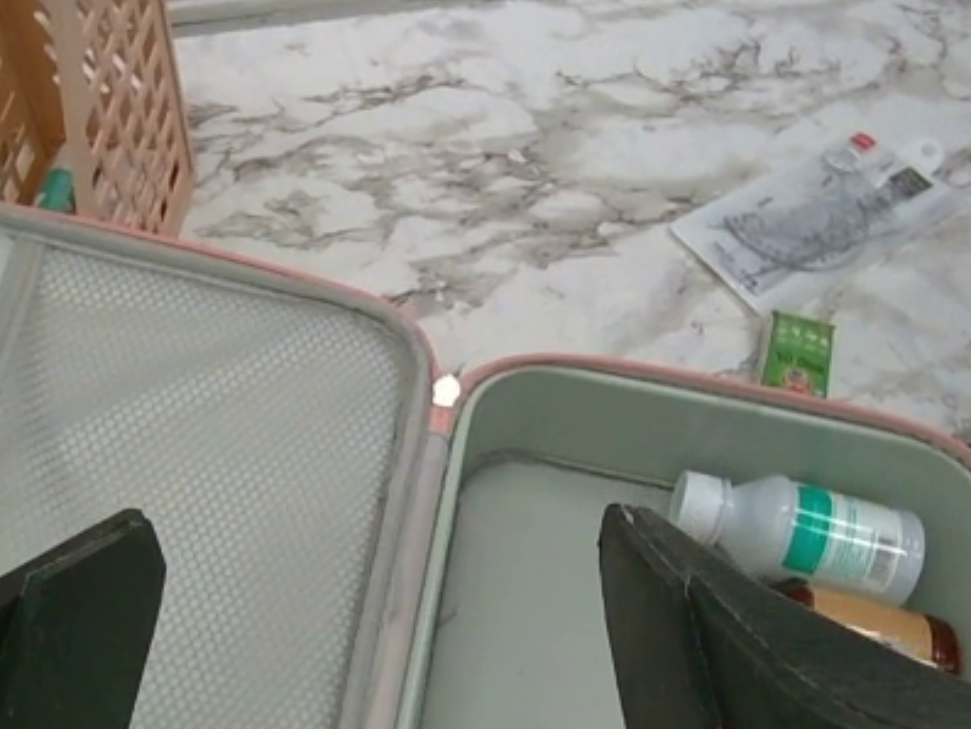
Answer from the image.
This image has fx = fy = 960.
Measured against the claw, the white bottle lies right.
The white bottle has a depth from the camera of 396 millimeters.
